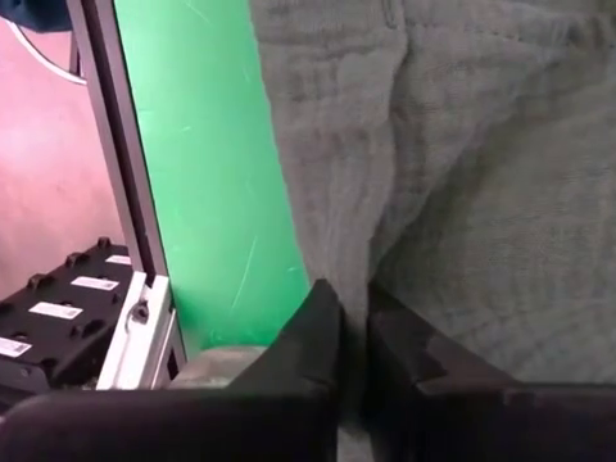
Depth-wise, of the surface at 42,252 and the surface at 234,213, the nearer is the surface at 234,213.
In this image, the depth of the surface at 27,244 is roughly 142.3 centimetres.
Of the surface at 557,126 and the surface at 176,247, the one with the larger depth is the surface at 176,247.
